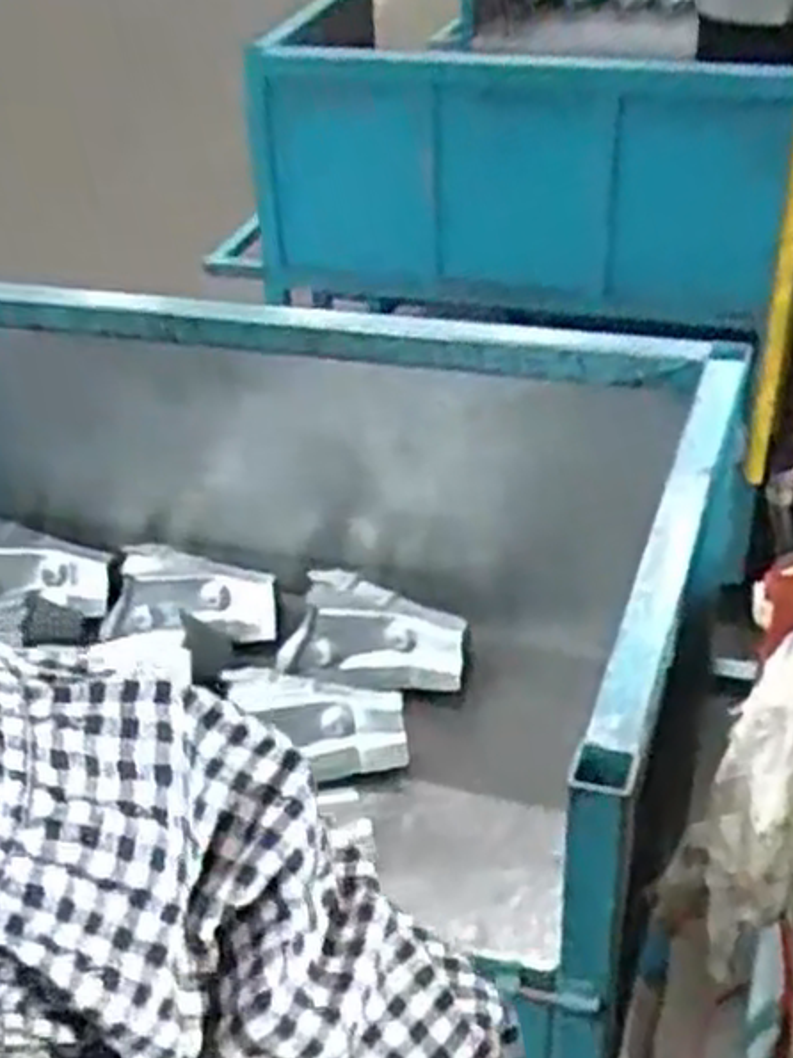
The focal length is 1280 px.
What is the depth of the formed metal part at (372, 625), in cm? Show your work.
Endpoints: (280, 646), (464, 678)
Actual size: about 21.5 cm
Size in the image = sqrt((464 - 280)^2 + (678 - 646)^2) = 187 px
Distance = focal length * actual size / size in the image = 1280 * 21.5 / 187 = 147.2 cm
